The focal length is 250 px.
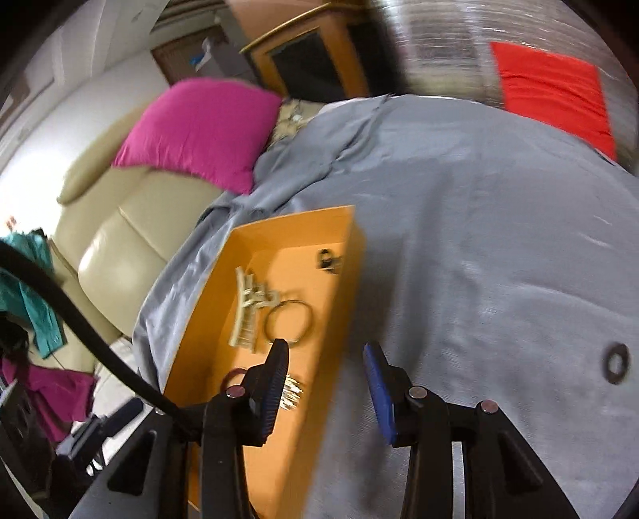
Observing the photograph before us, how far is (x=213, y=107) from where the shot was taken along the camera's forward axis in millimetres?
440

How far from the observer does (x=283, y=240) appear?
0.351 m

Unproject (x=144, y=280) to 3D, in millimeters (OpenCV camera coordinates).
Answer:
(-407, 0, 452)

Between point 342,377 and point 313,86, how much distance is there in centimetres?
97.1

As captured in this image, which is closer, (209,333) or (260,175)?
(209,333)

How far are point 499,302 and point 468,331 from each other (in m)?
0.051

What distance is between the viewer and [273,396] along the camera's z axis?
8.5cm

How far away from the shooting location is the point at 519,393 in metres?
0.147

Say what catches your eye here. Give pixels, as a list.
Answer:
- dark ring (616,363)

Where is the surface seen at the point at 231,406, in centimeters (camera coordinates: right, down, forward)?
(-3.0, 4.2, 7.0)

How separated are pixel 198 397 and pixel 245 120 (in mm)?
594

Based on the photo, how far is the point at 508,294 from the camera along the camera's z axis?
209mm

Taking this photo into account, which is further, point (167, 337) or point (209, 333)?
point (167, 337)

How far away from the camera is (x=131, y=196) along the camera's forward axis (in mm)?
452

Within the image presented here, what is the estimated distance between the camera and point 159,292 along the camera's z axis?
45.0 cm

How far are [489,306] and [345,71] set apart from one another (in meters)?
0.829

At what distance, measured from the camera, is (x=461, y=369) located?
187 mm

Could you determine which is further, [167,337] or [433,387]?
[167,337]
